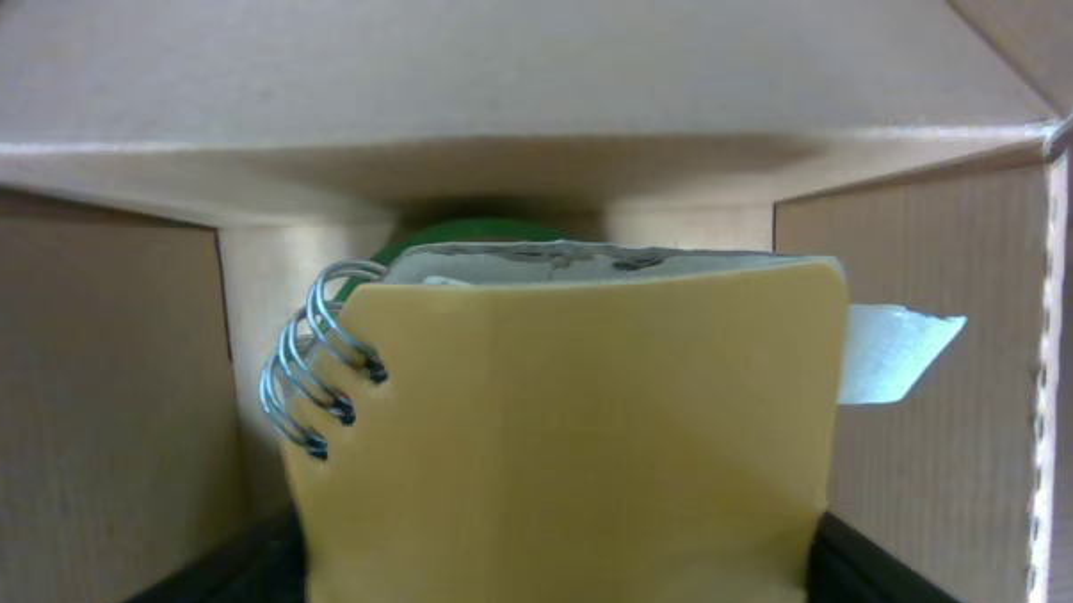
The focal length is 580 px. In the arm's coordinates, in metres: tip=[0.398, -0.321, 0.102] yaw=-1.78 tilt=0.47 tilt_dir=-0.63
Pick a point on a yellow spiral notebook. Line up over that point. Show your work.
Yellow spiral notebook: pixel (559, 465)
Spot straight below the gripper: (541, 523)
Error right in the image: about -0.003 m
Error up in the image: about 0.018 m
Image right, in the arm's axes = (cos(yaw), sin(yaw)) = (cos(-1.78), sin(-1.78)) = (-0.208, -0.978)
Image up, in the arm's axes = (-sin(yaw), cos(yaw)) = (0.978, -0.208)
Move = error right * image right + error up * image up = -0.003 * (-0.208, -0.978) + 0.018 * (0.978, -0.208) = (0.018, -0.001) m
Goal = tip + move = (0.398, -0.321) + (0.018, -0.001) = (0.416, -0.322) m
Distance to move = sqrt(0.018^2 + (-0.001)^2) = 0.018 m
Lined up before the move (within 0.02 m)? 0.018 < 0.02, so yes
